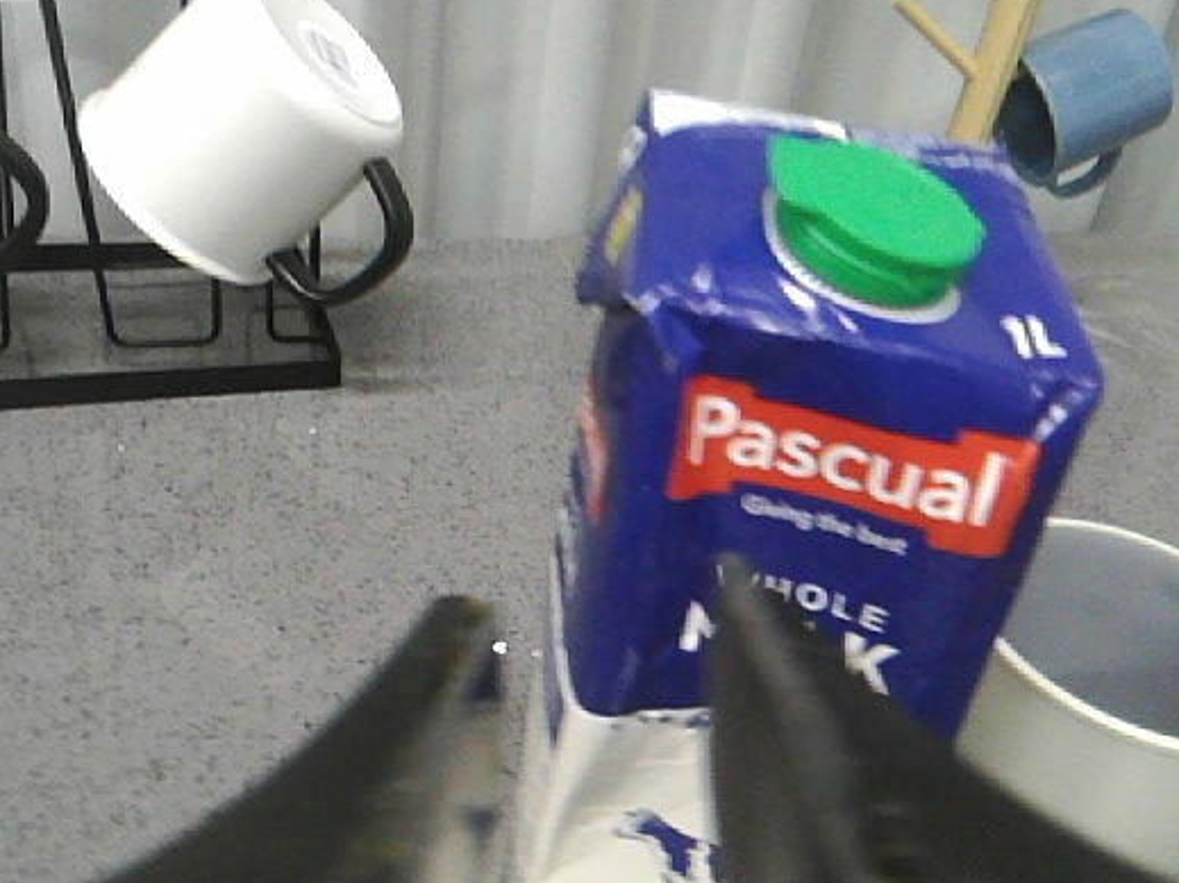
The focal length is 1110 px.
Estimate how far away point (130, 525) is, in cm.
39.4
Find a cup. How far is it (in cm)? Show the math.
Location: (1091, 87)
Edge pixels: (1029, 44), (1127, 142)
Apparent span = √((1127 - 1029)² + (142 - 44)²) = 139 px
True span ≈ 7.3 cm
Depth = focal length · true span / apparent span = 1110 · 7.3 / 139 = 58.3 cm
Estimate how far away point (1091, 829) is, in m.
0.255
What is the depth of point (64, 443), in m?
0.429
